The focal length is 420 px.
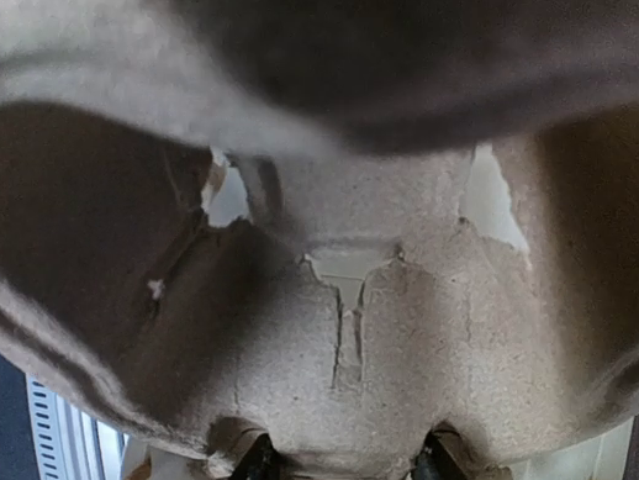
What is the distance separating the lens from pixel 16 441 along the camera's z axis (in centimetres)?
33.5

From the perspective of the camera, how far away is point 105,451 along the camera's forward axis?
334 millimetres

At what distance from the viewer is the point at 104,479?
1.084 feet

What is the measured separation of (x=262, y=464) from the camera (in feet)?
0.257

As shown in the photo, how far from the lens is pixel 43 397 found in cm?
34.0

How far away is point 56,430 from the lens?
1.103ft

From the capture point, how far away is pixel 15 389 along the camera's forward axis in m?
0.342

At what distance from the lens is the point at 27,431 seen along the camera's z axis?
33.6 cm
